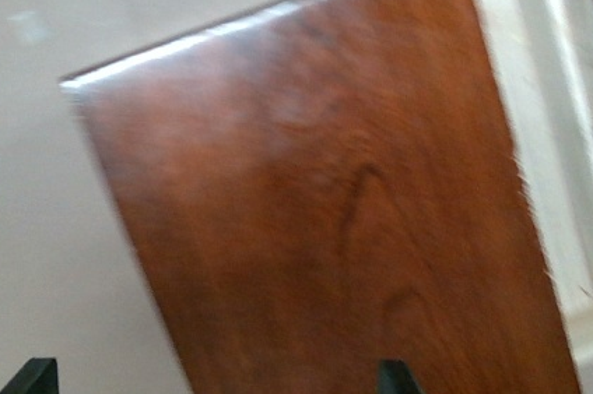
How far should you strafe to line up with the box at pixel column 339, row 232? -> 6.6 cm to the right
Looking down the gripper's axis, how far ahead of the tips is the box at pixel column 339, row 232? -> 18.6 cm
